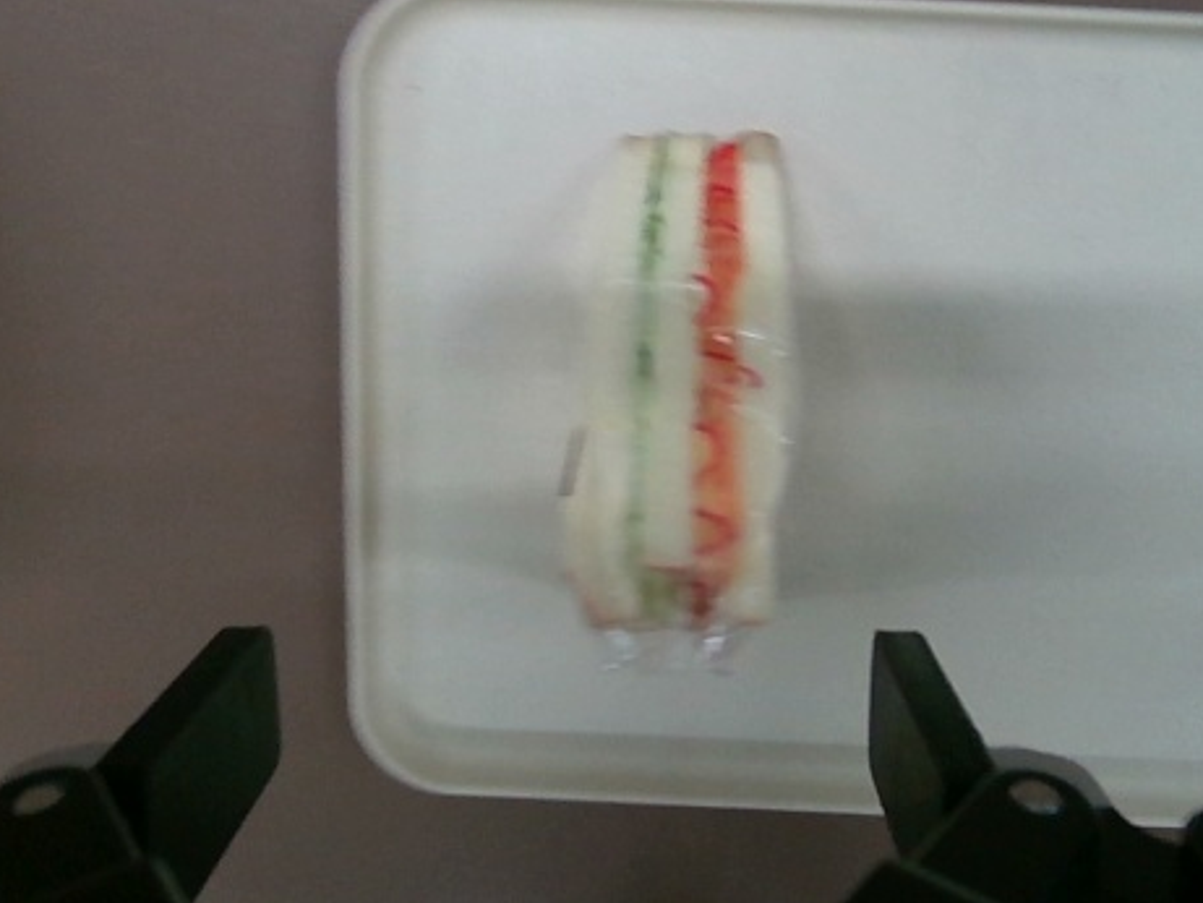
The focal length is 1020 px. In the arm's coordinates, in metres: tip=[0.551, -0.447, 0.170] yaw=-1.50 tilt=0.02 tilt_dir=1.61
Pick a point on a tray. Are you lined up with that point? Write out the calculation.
Tray: pixel (1120, 330)
Spot straight below the gripper: (609, 489)
Error right in the image ~ 0.157 m
Error up in the image ~ 0.021 m
Image right, in the arm's axes = (cos(yaw), sin(yaw)) = (cos(-1.50), sin(-1.50)) = (0.071, -0.997)
Image up, in the arm's axes = (-sin(yaw), cos(yaw)) = (0.997, 0.071)
Move = error right * image right + error up * image up = 0.157 * (0.071, -0.997) + 0.021 * (0.997, 0.071) = (0.032, -0.155) m
Goal = tip + move = (0.551, -0.447) + (0.032, -0.155) = (0.583, -0.602) m
Length of the move = sqrt(0.032**2 + (-0.155)**2) = 0.158 m
Lined up (within 0.02 m)? 0.158 >= 0.02, so no
